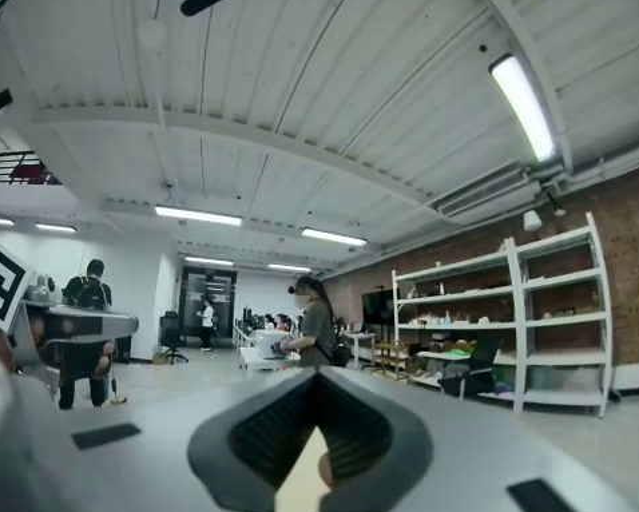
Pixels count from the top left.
(1) Okay, pixel (x=415, y=238) versus pixel (x=444, y=322): which one's closer to the camera? Reply in plain English.
Solution: Pixel (x=444, y=322) is closer.
(2) How far does pixel (x=453, y=338) lie from the point of view of this shot? Reply in plain English.
Solution: It's 2.66 m away.
(3) Estimate depth: pixel (x=472, y=345). Reply in plain English.
Solution: Around 2.18 m.
(4) Measure the straight-line distance from pixel (x=189, y=245) to pixel (x=472, y=345). Reply in plain English.
Solution: It's about 6.00 m.
